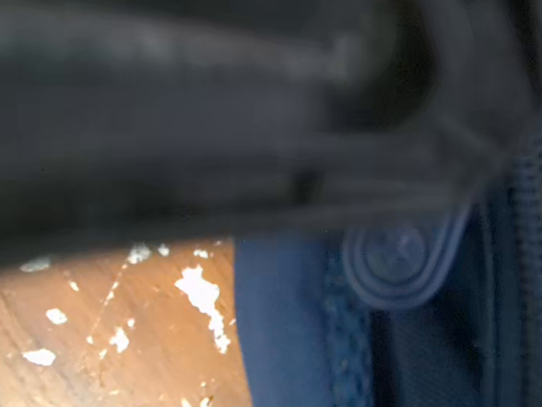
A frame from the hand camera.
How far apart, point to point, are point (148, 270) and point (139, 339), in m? 0.027 meters.
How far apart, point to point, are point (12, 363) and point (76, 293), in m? 0.032 meters.
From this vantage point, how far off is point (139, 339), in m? 0.188 meters.
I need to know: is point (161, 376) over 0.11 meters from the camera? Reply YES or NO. YES.
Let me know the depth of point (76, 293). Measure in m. 0.196 meters.
